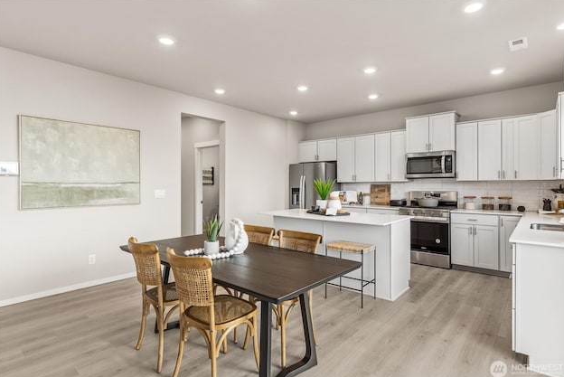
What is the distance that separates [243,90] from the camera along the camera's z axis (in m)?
4.68

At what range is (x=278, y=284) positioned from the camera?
5.69ft

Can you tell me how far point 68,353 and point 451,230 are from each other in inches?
189

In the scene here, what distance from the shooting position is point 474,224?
14.7 feet

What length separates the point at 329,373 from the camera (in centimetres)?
209

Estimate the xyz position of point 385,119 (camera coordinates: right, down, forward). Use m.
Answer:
(2.00, -1.32, 6.02)

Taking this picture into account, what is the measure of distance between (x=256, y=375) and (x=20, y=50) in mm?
3956

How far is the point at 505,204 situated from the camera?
4.68 metres

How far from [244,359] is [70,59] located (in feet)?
12.0

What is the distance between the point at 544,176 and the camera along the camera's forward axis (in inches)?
163

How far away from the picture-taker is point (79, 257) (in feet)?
12.5

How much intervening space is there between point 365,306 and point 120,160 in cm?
349

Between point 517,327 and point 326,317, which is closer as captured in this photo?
point 517,327

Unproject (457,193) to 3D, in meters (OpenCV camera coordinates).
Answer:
(2.92, 0.09, 5.17)

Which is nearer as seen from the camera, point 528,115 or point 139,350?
point 139,350

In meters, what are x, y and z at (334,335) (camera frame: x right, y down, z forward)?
(0.44, 1.24, 2.62)

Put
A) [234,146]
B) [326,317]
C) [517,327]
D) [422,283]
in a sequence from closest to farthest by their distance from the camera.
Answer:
[517,327] < [326,317] < [422,283] < [234,146]

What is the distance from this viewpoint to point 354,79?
417 centimetres

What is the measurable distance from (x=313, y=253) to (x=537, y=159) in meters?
3.75

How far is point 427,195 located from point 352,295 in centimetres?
274

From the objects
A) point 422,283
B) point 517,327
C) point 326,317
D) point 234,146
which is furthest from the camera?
point 234,146

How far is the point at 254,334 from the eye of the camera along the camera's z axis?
2018 millimetres

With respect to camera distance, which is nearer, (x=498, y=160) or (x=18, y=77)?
(x=18, y=77)
